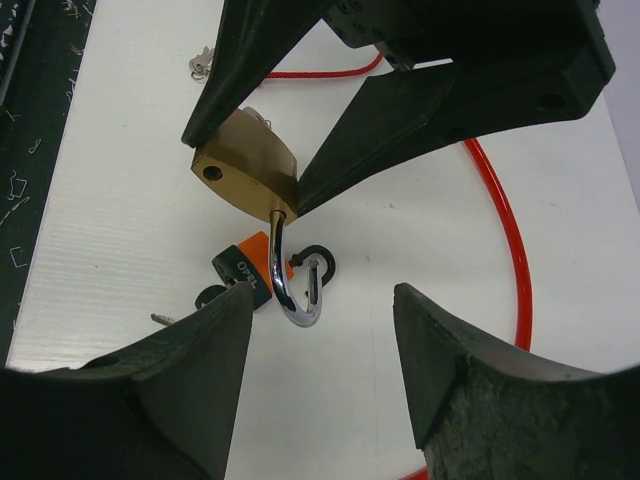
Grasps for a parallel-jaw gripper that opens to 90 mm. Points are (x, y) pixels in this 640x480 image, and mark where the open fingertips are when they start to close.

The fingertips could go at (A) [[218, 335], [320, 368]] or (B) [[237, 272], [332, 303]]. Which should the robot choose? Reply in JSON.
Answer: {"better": "B", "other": "slips"}

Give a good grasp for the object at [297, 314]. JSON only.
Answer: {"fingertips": [[225, 278], [338, 315]]}

